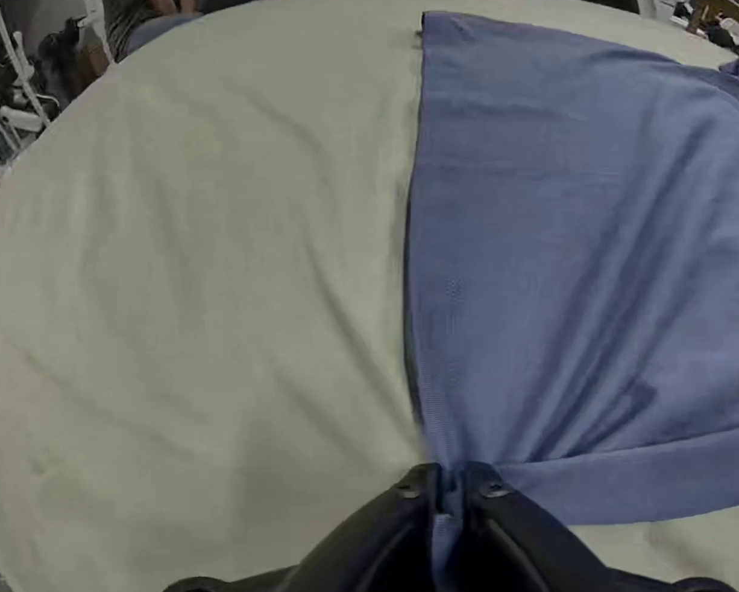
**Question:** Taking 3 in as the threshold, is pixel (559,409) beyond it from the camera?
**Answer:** Yes.

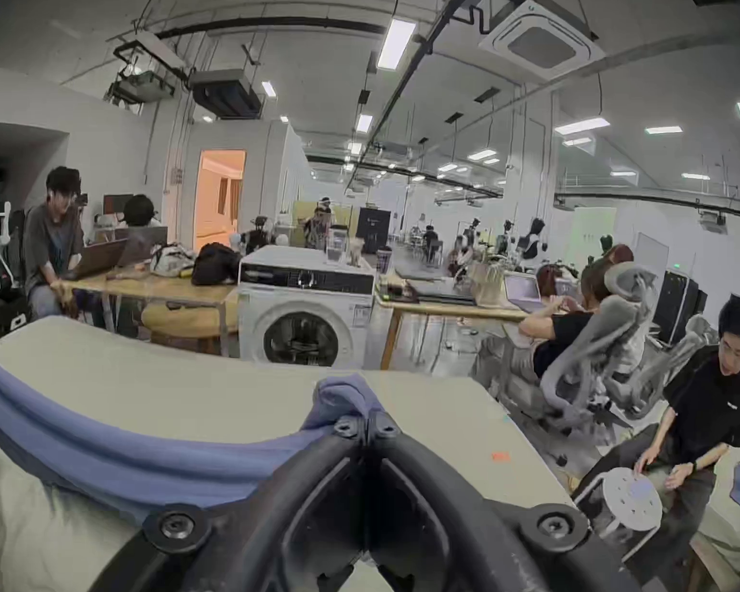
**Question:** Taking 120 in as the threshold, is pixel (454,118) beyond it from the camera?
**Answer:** Yes.

